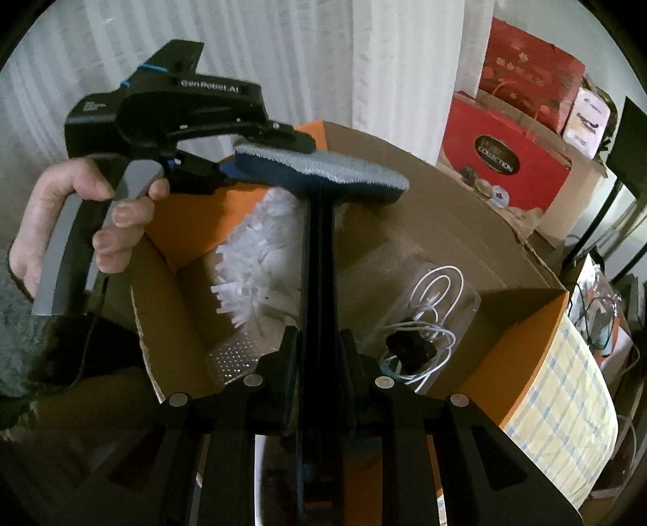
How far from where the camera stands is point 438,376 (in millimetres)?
176

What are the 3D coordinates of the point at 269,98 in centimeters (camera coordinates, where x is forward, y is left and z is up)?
(32.3, 7.5, 26.8)

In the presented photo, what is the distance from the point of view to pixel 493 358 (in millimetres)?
159

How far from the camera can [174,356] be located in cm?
14.6

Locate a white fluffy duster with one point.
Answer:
(259,259)

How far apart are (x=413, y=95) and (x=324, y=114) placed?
0.15 m

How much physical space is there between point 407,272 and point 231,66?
368mm

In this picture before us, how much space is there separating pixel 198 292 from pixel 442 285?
24.8 cm

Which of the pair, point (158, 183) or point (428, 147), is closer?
point (158, 183)

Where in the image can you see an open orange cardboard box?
(522, 376)

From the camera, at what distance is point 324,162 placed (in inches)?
6.65

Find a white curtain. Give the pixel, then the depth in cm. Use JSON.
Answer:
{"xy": [324, 61], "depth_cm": 25.6}

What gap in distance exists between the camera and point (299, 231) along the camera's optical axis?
0.19m

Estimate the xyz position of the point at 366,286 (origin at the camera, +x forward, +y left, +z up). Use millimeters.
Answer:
(228, -46, -17)

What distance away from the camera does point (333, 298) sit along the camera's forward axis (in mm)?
127

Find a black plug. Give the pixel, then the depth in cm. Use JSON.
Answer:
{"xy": [410, 351], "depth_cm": 16.0}

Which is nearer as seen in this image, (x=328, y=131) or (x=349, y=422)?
(x=349, y=422)

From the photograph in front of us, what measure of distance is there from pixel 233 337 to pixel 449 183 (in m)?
0.23

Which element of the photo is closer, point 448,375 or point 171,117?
point 171,117

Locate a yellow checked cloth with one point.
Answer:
(566, 425)

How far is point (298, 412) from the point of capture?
0.09 metres

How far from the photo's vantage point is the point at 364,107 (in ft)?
0.94
